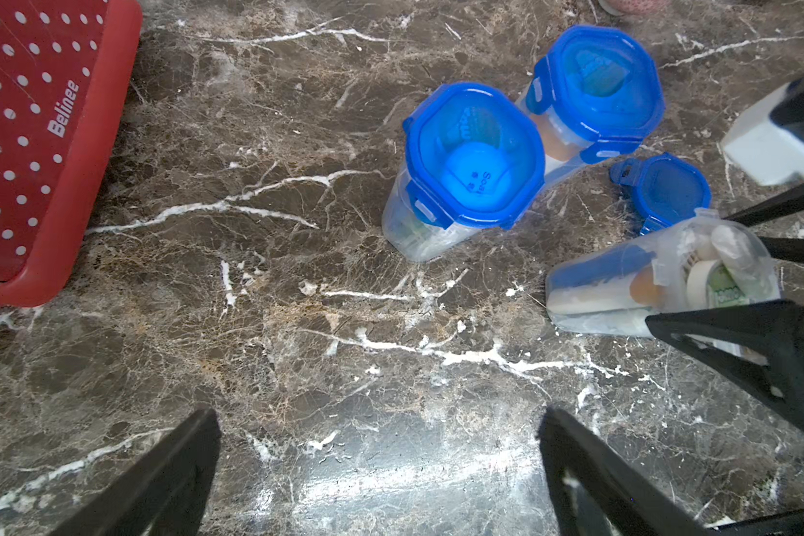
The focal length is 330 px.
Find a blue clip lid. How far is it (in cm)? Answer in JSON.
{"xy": [475, 152], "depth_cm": 18.9}
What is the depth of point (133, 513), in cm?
6.3
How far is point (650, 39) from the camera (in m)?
0.44
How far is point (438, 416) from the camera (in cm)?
29.6
